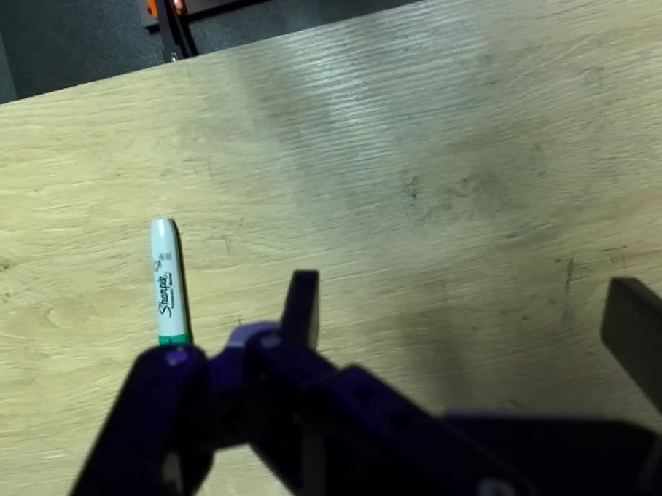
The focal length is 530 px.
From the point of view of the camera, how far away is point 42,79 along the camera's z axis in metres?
1.268

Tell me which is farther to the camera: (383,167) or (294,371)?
(383,167)

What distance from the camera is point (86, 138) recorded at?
1.358ft

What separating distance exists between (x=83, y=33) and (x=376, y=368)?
1.178m

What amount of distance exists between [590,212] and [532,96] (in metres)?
0.088

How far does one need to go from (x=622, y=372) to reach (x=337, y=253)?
21.5 centimetres

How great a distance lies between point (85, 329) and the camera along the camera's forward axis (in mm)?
433

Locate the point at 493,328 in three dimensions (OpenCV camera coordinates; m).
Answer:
(0.115, 0.057, 0.376)

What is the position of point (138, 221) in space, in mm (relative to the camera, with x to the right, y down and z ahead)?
(-147, -20, 414)

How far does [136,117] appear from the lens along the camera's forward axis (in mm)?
405

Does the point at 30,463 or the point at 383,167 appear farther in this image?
the point at 30,463

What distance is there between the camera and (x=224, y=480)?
0.428 metres

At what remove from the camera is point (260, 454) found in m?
0.117

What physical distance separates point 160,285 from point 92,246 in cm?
7.0

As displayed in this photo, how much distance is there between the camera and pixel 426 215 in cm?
37.5

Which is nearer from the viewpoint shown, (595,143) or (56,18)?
(595,143)

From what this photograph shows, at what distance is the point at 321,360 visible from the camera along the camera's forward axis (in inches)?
4.33
